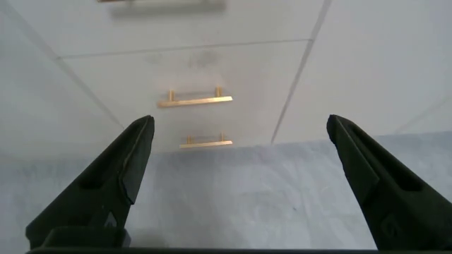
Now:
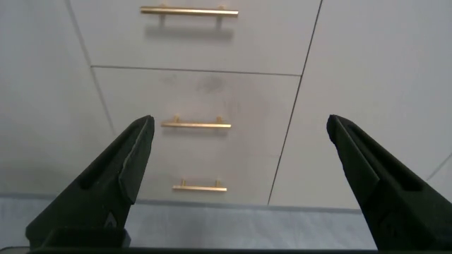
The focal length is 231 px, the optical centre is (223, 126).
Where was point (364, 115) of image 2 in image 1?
[375, 67]
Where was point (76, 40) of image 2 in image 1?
[29, 36]
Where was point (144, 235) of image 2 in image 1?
[161, 179]
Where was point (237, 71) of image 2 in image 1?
[234, 43]
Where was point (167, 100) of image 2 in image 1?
[157, 79]
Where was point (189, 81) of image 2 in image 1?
[179, 59]
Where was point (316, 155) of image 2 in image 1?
[320, 104]
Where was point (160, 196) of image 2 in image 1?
[168, 149]
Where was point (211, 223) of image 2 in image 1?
[219, 162]
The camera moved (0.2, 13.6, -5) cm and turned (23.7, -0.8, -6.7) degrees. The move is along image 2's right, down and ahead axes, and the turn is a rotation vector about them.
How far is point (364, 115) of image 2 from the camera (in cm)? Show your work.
Match in image 1: (375, 67)
Lens distortion: small
With the camera's turn undone = (375, 67) rotated by (-23.7, 0.8, 6.7) degrees = (379, 182)
Disparity in y = 182 − 115 = 67 px
Pixels from centre = 182 − 126 = 56 px
Depth = (focal length × move down − pixels from centre × move ahead) ÷ disparity = (231 × 13.6 − 56 × (-5)) ÷ 67 = (3141.6 − (-280)) ÷ 67 = 3421.6 ÷ 67 = 51.1 cm
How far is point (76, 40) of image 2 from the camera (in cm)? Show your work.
Match in image 1: (29, 36)
Lens distortion: small
With the camera's turn undone = (29, 36) rotated by (-23.7, 0.8, 6.7) degrees = (56, 117)
Disparity in y = 117 − 40 = 77 px
Pixels from centre = 117 − 126 = -9 px
Depth = (focal length × move down − pixels from centre × move ahead) ÷ disparity = (231 × 13.6 − (-9) × (-5)) ÷ 77 = (3141.6 − 45) ÷ 77 = 3096.6 ÷ 77 = 40.2 cm
